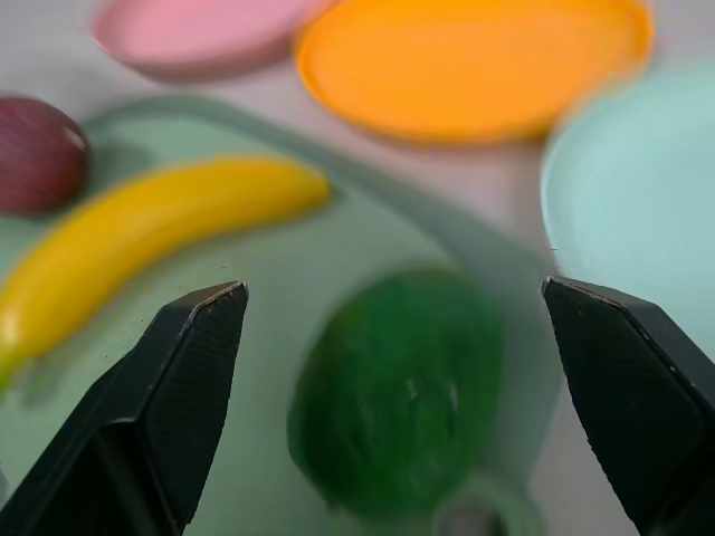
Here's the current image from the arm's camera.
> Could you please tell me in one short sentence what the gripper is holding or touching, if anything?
The gripper's jaws are open and do not appear to be holding anything.
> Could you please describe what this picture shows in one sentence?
Two dark gripper jaws are open over a pale green board holding a rounded green fruit-like item, a banana and a dark reddish round item, with pink, orange and light turquoise dishes nearby on a pale surface.
> What's the distance from my viewpoint to the green fruit near (396, 391), in centimetres? Number only.
12.8
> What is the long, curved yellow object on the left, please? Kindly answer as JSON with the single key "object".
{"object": "banana"}
> Which is the more distant of the point at (460, 511) and the point at (151, 187)?
point at (151, 187)
